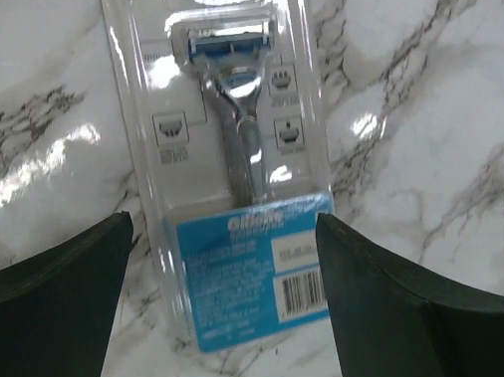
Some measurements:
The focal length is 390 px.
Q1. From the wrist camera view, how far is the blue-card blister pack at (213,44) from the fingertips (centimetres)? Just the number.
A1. 8.9

